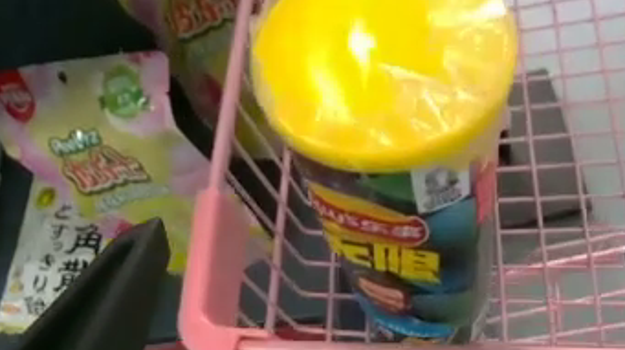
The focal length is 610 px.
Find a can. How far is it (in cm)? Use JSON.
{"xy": [389, 132], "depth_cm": 14.1}
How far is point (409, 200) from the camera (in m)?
0.164
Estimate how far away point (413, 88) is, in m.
0.142
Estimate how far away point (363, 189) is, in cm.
16.1
